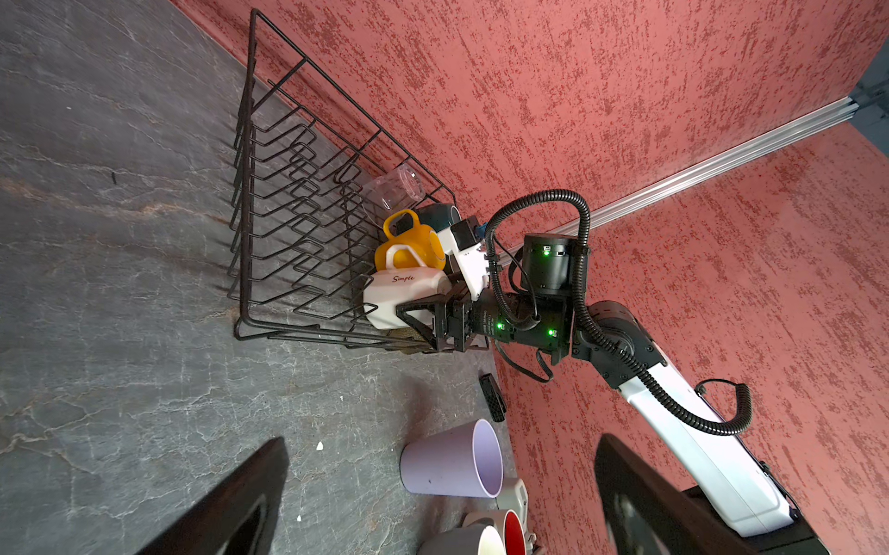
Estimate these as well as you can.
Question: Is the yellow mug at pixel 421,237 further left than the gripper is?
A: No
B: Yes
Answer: B

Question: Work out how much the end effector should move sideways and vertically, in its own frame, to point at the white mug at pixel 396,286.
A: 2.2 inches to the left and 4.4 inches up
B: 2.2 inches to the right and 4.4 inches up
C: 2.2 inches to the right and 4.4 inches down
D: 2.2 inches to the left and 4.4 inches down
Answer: D

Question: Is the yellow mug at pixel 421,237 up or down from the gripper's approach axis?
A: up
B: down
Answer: B

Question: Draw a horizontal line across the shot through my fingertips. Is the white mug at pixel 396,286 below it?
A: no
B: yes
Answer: A

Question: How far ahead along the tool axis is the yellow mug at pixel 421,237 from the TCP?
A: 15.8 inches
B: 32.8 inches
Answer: A

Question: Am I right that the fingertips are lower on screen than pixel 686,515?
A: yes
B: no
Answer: B

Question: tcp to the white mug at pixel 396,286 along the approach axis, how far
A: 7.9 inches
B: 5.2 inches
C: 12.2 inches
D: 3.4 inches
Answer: C

